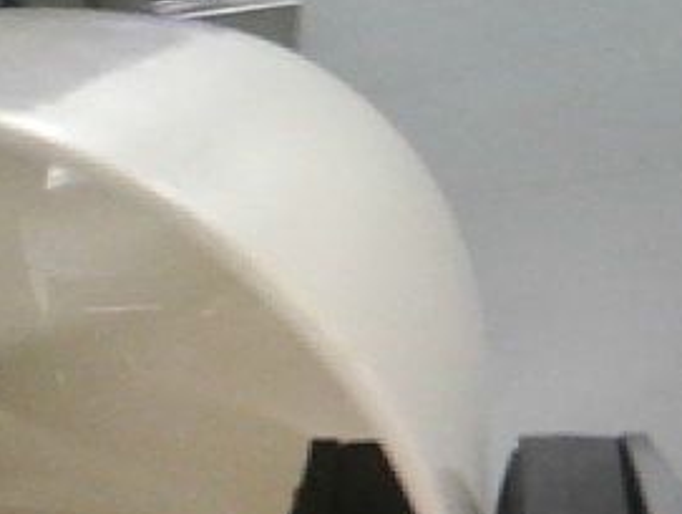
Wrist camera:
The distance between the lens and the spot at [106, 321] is 6.6 inches.
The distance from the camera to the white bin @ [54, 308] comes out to 6.6 inches.
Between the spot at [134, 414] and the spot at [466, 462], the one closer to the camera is the spot at [466, 462].
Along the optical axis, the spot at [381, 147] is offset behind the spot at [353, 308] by 1.1 inches.
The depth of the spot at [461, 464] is 4.2 inches.
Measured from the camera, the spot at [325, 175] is 4.6 inches away.
